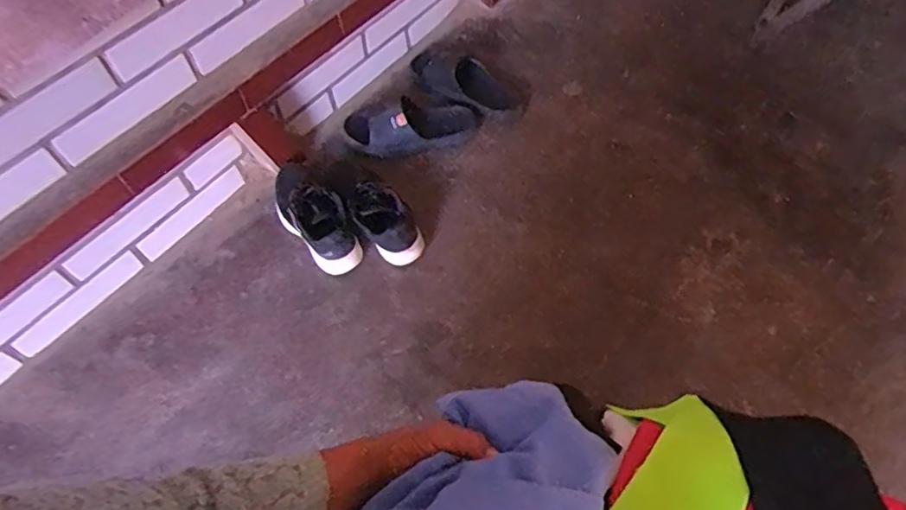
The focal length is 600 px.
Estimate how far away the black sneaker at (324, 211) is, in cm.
111.7
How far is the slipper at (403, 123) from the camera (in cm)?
124.0
